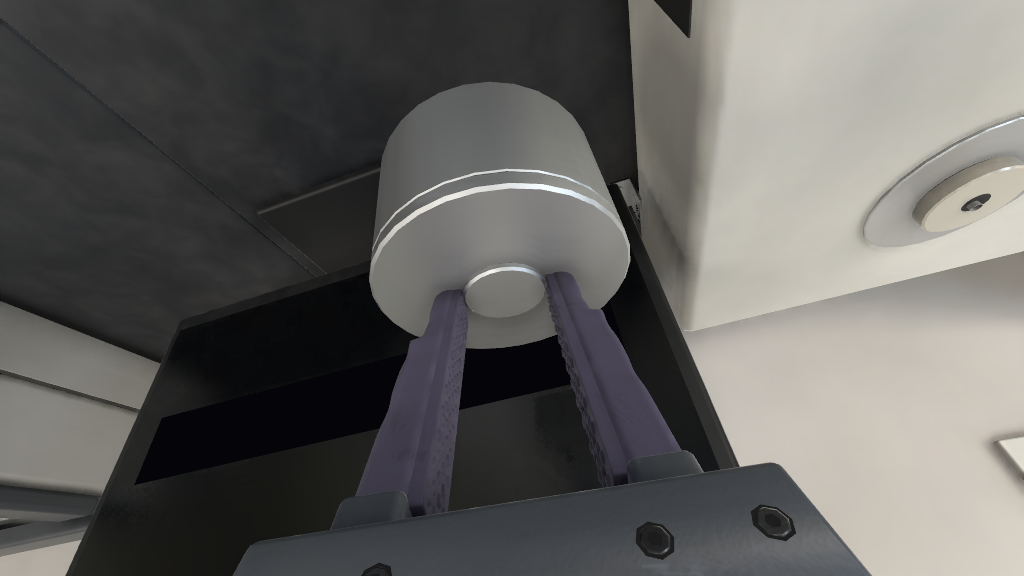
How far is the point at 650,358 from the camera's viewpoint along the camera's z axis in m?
0.274

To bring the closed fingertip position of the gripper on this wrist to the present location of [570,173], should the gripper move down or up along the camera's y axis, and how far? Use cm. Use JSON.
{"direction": "up", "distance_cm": 4.5}

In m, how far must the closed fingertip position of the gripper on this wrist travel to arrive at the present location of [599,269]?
0.042

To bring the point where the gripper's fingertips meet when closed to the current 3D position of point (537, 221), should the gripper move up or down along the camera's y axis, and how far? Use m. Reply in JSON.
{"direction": "up", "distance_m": 0.028}

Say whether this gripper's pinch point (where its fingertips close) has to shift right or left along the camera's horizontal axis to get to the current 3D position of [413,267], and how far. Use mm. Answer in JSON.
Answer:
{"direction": "left", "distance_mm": 35}

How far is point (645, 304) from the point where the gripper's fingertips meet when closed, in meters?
0.166

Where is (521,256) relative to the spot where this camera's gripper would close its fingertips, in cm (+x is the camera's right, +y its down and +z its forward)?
(0.6, -1.7, -1.4)

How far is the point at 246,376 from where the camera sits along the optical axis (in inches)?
15.01

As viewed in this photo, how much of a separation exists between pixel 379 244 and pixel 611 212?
0.277 feet

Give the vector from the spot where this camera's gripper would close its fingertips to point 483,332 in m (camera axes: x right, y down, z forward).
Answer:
(-0.012, 0.018, 0.029)

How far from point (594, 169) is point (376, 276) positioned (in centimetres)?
9.6

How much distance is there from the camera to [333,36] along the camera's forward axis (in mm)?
309

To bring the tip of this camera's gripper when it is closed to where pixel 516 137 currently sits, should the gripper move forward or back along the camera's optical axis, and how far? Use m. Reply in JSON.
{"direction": "back", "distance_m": 0.025}

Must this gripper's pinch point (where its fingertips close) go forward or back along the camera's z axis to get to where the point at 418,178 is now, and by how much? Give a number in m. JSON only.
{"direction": "back", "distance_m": 0.029}

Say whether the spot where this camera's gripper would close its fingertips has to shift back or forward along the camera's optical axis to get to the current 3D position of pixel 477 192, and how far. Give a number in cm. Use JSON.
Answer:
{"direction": "back", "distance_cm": 4.2}

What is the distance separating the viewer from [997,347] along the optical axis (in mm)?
451

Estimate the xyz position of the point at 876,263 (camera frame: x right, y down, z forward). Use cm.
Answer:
(32.7, -2.2, 35.3)

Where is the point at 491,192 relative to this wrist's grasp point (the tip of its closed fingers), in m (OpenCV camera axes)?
(-0.004, -0.035, -0.041)

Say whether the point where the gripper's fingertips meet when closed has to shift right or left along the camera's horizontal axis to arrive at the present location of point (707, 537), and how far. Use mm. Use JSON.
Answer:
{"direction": "right", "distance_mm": 27}

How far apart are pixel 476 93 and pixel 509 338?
0.116 m
